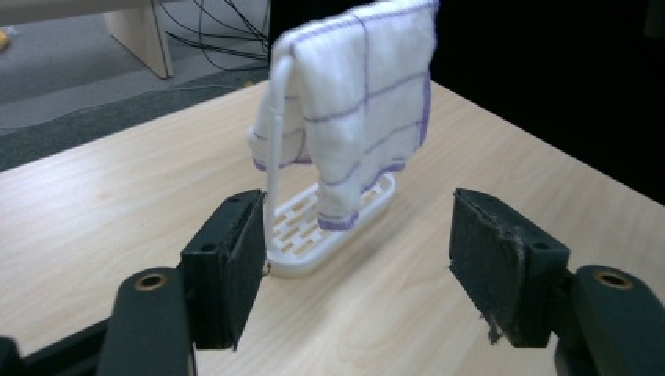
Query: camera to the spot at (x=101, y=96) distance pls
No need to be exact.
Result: 141 cm or so.
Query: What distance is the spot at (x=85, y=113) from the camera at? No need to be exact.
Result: Roughly 132 cm from the viewpoint.
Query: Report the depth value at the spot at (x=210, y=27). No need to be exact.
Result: The camera is 195 cm from the spot at (x=210, y=27).
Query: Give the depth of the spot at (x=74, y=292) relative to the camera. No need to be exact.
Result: About 25 cm.
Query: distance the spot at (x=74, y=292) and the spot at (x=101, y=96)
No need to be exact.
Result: About 146 cm.
